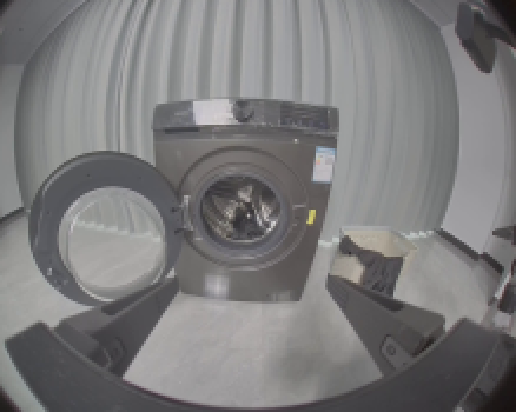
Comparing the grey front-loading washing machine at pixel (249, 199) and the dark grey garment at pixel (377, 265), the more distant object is the grey front-loading washing machine.
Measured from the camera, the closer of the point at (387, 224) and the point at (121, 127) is the point at (121, 127).
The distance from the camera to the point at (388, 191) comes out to 1108 millimetres.
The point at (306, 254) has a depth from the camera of 575 millimetres.
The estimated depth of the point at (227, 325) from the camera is 563 millimetres.
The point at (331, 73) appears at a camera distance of 807 millimetres.
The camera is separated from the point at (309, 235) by 543 millimetres.
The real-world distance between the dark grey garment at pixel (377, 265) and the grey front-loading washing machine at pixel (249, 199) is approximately 645 millimetres.
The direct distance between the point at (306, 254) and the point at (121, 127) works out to 1390 millimetres.
